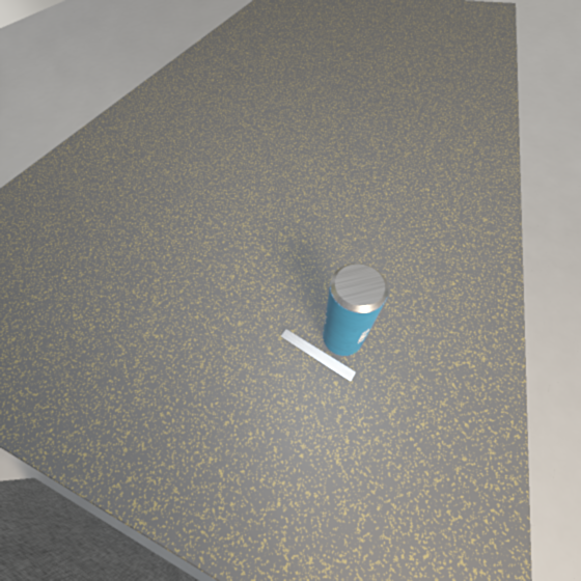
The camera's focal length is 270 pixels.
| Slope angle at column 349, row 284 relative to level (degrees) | 0° |
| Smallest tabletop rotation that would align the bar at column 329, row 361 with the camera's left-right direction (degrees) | 34° |
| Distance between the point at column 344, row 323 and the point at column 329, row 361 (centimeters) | 10 centimeters |
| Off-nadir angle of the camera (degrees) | 31° |
